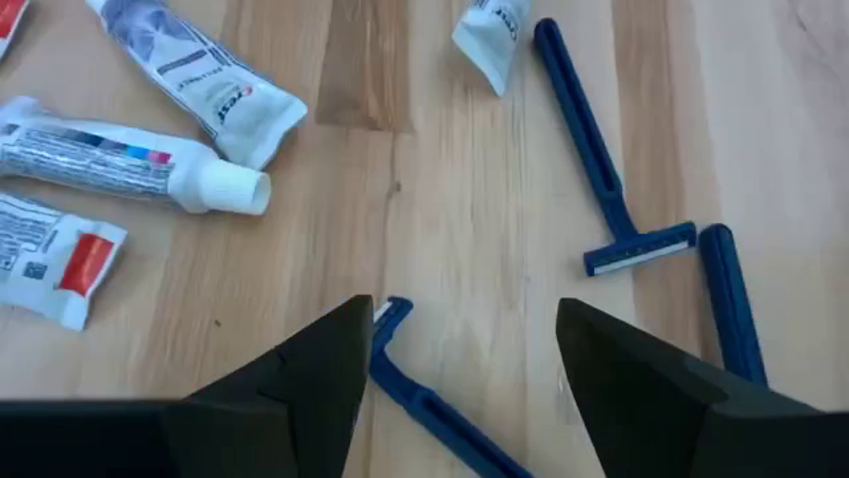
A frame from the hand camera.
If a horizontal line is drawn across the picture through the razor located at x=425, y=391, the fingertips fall above it.
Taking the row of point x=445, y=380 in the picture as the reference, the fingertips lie above it.
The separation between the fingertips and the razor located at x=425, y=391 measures 2 in.
